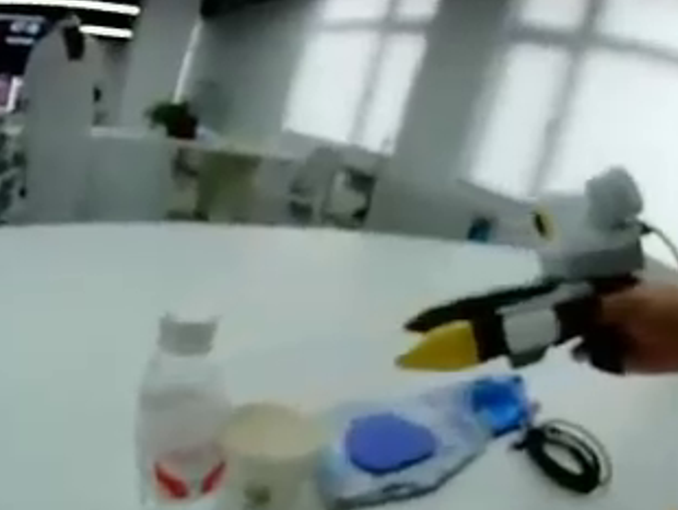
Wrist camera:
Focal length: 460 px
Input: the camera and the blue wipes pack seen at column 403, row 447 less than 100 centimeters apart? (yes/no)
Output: Yes
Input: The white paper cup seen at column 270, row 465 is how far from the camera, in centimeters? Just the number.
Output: 28.6
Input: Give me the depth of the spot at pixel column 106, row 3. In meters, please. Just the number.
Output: 4.759
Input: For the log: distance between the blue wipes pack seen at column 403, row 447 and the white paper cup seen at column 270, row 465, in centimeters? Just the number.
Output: 18.9
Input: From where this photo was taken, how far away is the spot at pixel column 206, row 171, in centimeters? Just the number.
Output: 429.4
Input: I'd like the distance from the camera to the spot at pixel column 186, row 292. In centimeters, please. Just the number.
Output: 70.7
